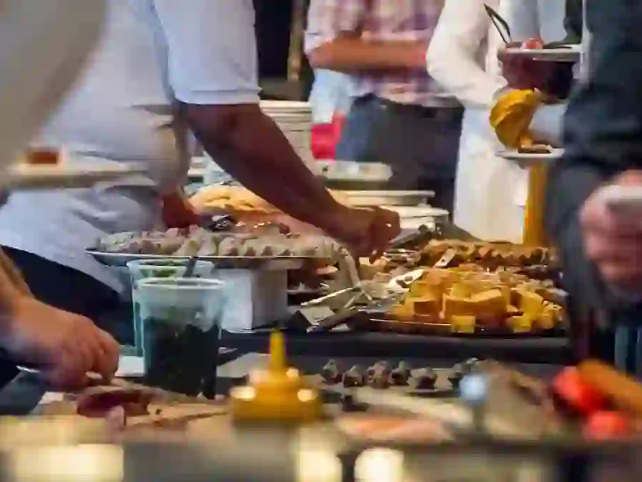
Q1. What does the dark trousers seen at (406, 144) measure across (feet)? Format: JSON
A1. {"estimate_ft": 1.1}

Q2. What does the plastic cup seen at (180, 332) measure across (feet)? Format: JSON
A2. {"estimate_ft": 0.3}

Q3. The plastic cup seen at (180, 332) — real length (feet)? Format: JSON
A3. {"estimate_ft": 0.5}

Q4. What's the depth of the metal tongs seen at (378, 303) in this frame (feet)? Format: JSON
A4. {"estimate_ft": 8.9}

